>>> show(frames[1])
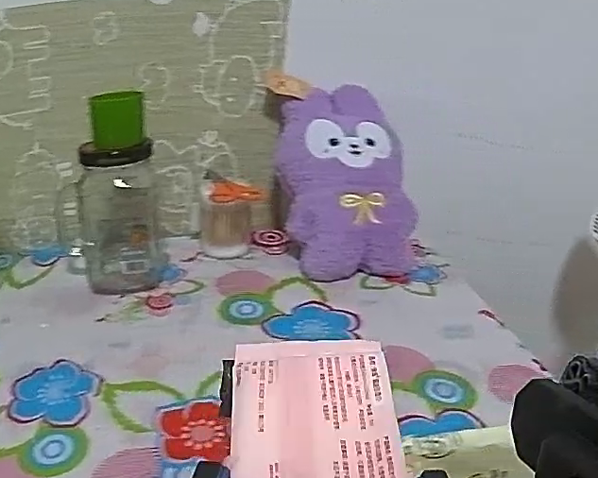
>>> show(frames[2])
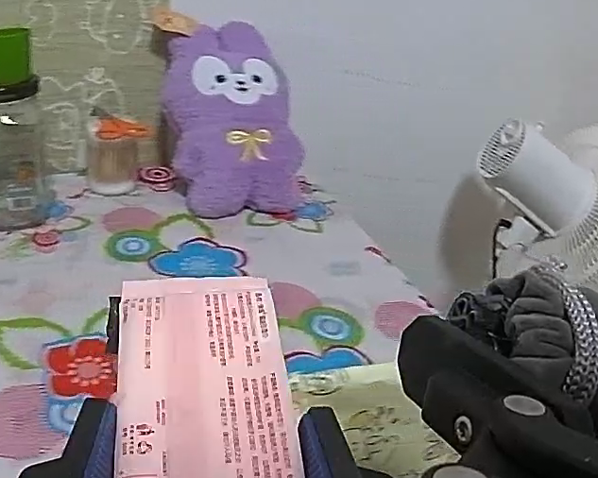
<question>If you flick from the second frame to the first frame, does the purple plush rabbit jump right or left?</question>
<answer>right</answer>
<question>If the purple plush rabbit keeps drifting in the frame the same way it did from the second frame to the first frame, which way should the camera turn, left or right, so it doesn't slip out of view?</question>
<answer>right</answer>
